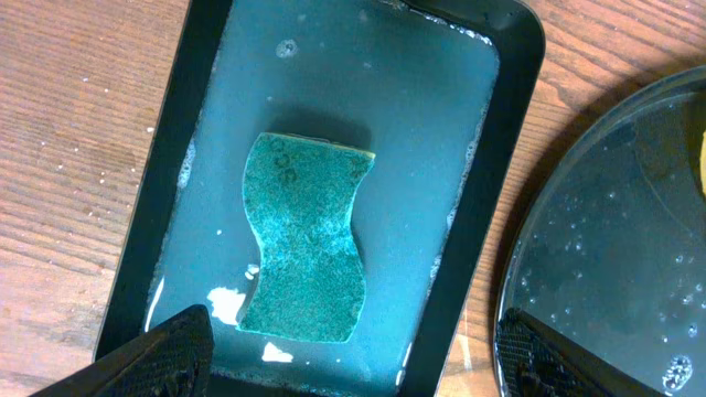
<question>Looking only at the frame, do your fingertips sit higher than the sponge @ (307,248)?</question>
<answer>no</answer>
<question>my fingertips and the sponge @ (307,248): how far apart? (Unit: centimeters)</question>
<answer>11.0</answer>
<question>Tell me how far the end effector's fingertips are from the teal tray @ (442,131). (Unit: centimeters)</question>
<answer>17.0</answer>
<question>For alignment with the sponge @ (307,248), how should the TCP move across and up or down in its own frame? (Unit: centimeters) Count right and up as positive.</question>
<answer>-2.6, -4.2</answer>
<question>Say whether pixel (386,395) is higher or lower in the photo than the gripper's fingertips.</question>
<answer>lower</answer>
